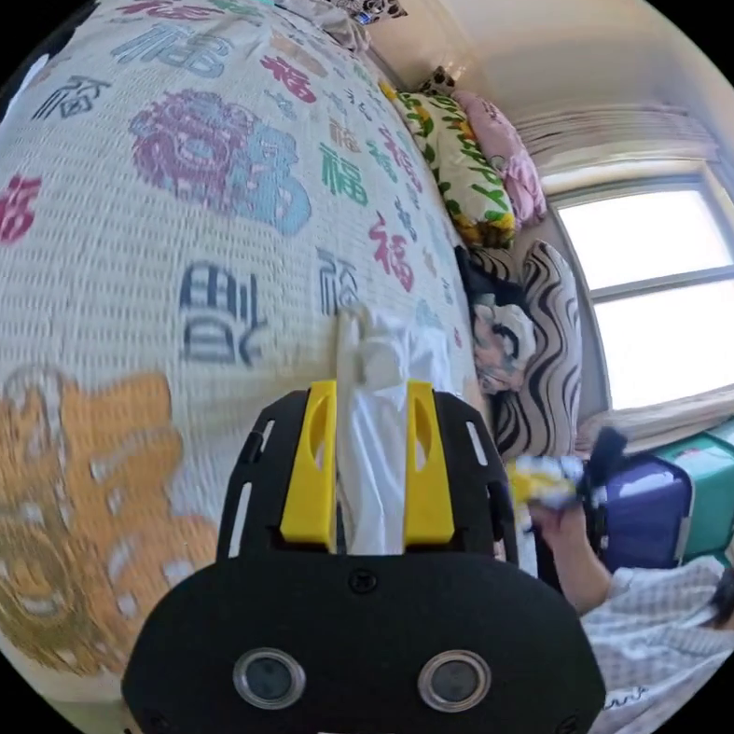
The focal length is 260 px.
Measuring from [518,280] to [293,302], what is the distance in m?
1.21

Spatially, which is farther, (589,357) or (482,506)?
(589,357)

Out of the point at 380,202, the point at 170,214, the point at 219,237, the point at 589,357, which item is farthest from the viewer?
the point at 589,357

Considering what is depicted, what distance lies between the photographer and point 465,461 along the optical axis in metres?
0.08

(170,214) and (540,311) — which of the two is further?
(540,311)

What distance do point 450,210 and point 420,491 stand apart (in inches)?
47.07

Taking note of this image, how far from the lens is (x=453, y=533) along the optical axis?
2.33 inches

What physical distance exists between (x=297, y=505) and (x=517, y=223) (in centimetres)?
155.7

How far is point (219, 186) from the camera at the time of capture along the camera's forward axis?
0.16 m

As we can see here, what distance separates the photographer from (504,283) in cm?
91.9

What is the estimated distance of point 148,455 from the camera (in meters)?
0.11

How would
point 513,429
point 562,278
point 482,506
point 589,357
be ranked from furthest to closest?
point 589,357
point 562,278
point 513,429
point 482,506

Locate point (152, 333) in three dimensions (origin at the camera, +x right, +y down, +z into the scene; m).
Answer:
(-0.124, -0.020, 0.121)

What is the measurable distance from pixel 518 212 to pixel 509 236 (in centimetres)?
14.6

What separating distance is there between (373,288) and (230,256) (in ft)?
0.61

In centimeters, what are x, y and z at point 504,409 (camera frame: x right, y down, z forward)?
(46.7, 14.3, 81.1)

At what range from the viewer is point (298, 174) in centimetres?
24.3

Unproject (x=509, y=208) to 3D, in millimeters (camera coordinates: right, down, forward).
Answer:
(644, -726, 960)

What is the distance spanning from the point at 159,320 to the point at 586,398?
157.2cm

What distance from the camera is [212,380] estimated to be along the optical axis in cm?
14.7

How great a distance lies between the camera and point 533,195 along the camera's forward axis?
3.410 ft

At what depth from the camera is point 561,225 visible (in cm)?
119.3

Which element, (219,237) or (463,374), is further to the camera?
(463,374)
